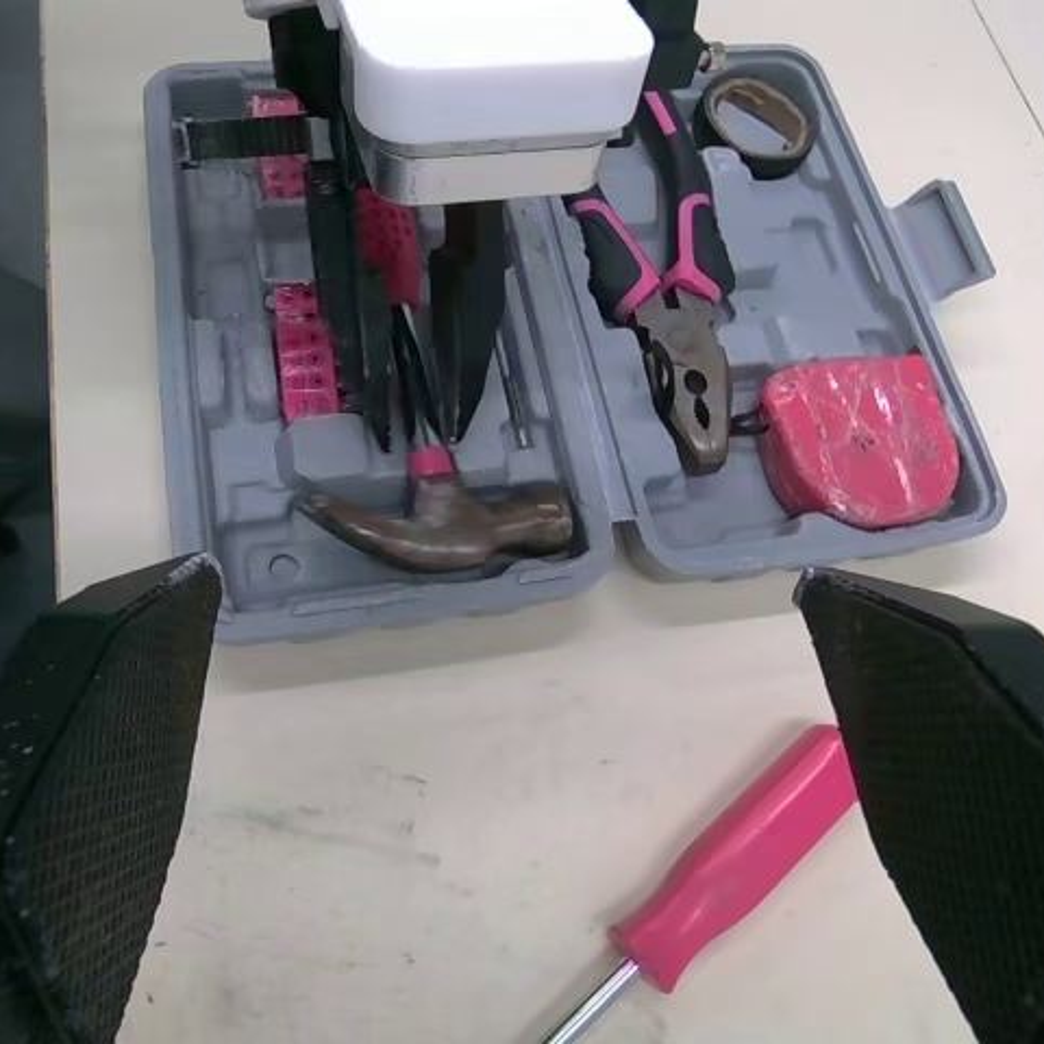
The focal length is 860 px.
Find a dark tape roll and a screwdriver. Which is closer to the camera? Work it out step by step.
Dark tape roll: at (790, 118), depth: about 31.5 cm
Screwdriver: at (794, 803), depth: about 22.3 cm
Compare the depths: 22.3 < 31.5
Answer: screwdriver
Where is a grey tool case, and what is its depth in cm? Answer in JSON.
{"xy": [844, 277], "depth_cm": 29.3}
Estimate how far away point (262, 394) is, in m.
0.248
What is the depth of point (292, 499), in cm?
24.4
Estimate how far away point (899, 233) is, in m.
0.290
